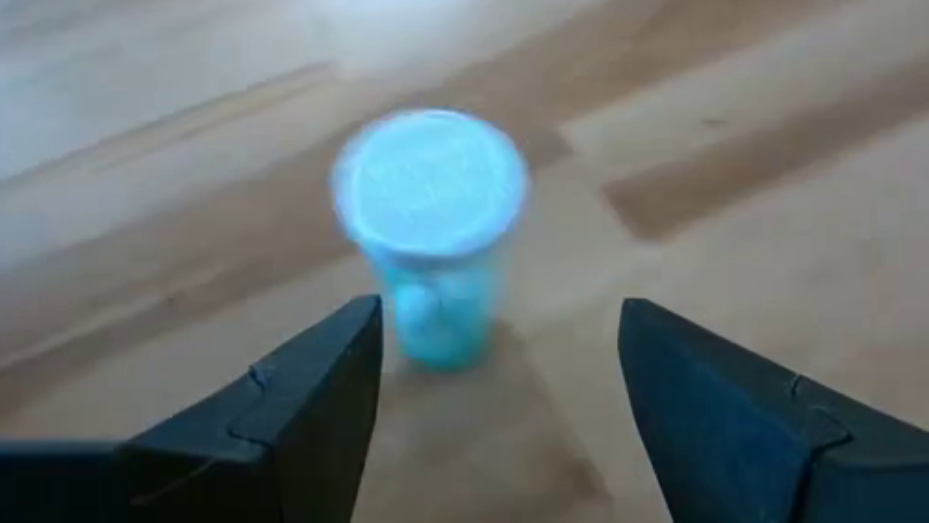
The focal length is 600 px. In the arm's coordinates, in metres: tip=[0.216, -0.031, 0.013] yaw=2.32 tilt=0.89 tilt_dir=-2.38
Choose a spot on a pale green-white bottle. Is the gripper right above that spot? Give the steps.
Pale green-white bottle: at (429, 236)
Where the gripper would land: (504, 381)
Error right in the image ≈ -0.014 m
Error up in the image ≈ 0.006 m
Image right, in the arm's axes = (cos(yaw), sin(yaw)) = (cos(2.32), sin(2.32)) = (-0.681, 0.732)
Image up, in the arm's axes = (-sin(yaw), cos(yaw)) = (-0.732, -0.681)
Move = error right · image right + error up · image up = -0.014 · (-0.681, 0.732) + 0.006 · (-0.732, -0.681) = (0.005, -0.014) m
Goal = tip + move = (0.216, -0.031) + (0.005, -0.014) = (0.221, -0.045) m
Length of the move = √(0.005² + (-0.014)²) = 0.015 m
Lined up (within 0.02 m)? 0.015 < 0.02, so yes
